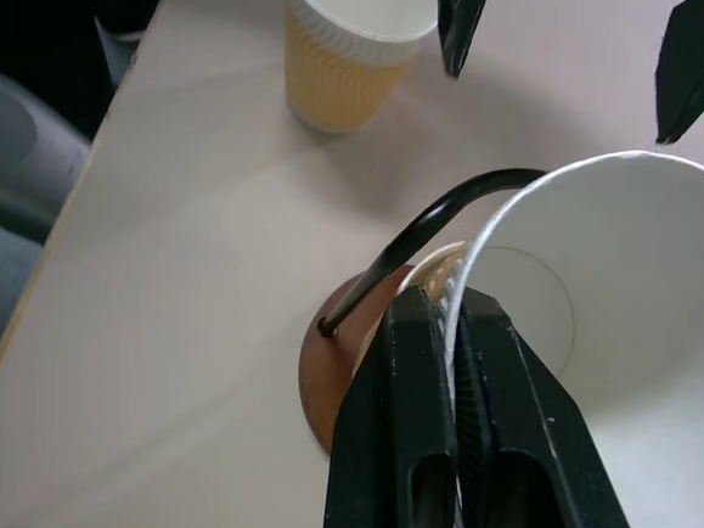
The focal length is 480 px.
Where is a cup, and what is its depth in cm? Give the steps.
Pixel: (349, 46)
Edge pixels: (286, 46), (420, 46)
Apparent span = 420 - 286 = 134 px
Actual span ≈ 5.8 cm
Distance from the camera = focal length · actual span / apparent span = 480 · 5.8 / 134 = 20.8 cm
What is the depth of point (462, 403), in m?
0.068
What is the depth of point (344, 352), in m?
0.230
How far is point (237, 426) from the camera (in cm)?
21.2
